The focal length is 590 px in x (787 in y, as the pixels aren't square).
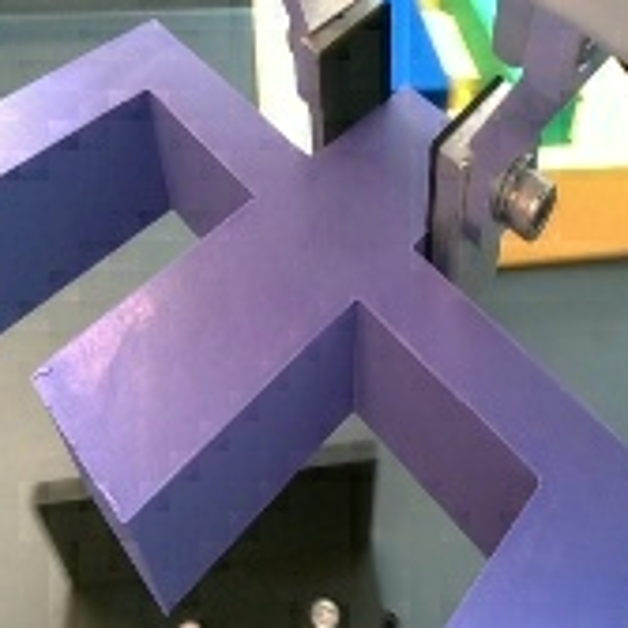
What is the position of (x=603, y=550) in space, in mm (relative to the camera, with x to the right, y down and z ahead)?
(48, 29, 91)

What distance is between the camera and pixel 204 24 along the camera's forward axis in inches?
20.74

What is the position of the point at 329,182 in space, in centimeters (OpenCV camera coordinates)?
(0.4, -2.3, 13.7)

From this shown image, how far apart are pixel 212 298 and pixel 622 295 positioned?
291mm

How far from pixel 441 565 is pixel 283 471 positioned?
140 mm

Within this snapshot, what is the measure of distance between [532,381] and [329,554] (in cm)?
14.8

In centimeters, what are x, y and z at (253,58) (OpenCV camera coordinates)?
(-4.8, -15.6, 49.3)

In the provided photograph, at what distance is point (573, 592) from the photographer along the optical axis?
0.088 m

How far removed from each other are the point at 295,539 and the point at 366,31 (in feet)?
0.491

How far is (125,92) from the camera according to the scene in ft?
0.515

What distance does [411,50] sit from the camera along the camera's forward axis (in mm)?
319

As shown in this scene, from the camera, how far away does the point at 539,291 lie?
1.094ft

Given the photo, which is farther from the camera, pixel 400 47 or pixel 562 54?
pixel 400 47

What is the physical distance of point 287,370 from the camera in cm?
11.1

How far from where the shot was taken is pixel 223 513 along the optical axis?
0.115m

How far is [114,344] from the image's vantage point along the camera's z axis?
0.114 m

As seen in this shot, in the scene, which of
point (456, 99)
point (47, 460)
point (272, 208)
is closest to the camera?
point (272, 208)

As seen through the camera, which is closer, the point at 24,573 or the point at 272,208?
the point at 272,208

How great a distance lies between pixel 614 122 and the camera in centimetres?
33.3

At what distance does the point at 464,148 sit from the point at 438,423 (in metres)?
0.041

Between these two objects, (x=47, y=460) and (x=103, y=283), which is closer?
(x=47, y=460)

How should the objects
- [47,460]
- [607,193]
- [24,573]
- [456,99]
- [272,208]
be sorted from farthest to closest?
[456,99] → [607,193] → [47,460] → [24,573] → [272,208]
